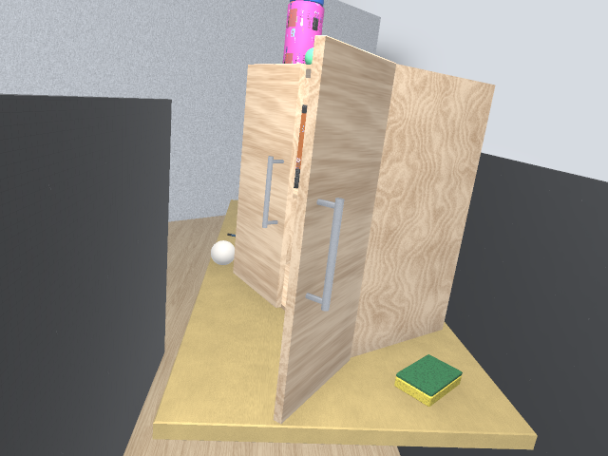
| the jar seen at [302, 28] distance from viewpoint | 94.0 centimetres |
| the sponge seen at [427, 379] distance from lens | 72.9 centimetres |
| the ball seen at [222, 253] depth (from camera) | 115.6 centimetres |
